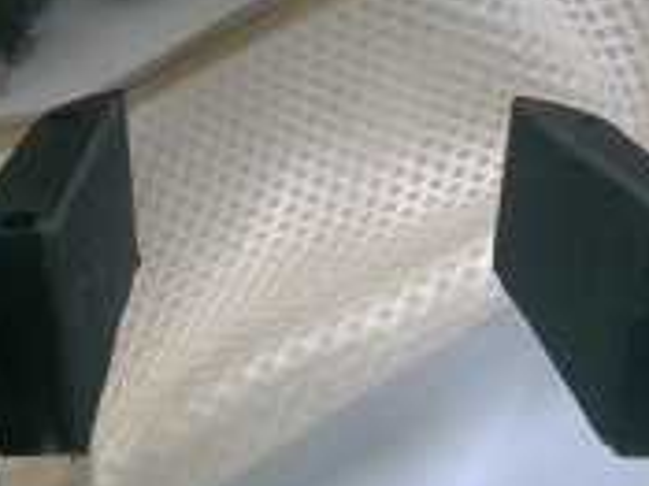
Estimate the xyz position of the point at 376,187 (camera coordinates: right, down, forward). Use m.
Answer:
(0.011, -0.012, 0.176)

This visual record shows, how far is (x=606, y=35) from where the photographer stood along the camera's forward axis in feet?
0.614

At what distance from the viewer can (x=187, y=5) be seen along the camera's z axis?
209 millimetres

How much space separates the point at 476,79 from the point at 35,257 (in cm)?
12.7

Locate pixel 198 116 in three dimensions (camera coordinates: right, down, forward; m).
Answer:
(-0.028, -0.028, 0.175)

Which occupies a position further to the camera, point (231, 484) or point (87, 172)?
point (231, 484)

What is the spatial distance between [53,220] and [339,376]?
0.077 meters

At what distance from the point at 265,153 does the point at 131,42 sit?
0.054m

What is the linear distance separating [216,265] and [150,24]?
0.250 ft

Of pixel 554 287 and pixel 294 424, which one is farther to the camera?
pixel 294 424

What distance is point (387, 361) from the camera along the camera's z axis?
0.146m

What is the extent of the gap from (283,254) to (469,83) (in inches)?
2.24

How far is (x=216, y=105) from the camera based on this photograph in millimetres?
175

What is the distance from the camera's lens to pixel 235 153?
17.4 cm

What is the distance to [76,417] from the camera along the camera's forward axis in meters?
0.080

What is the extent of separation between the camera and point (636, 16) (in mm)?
187

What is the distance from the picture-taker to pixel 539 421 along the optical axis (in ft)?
0.527

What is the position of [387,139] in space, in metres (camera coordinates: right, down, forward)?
(0.014, -0.023, 0.179)

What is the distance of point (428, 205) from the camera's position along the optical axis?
0.573ft
